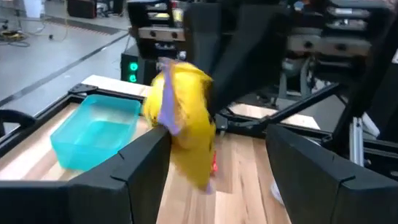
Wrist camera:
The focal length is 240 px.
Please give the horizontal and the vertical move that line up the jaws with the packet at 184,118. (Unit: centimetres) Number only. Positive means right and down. (-1.7, -1.1)
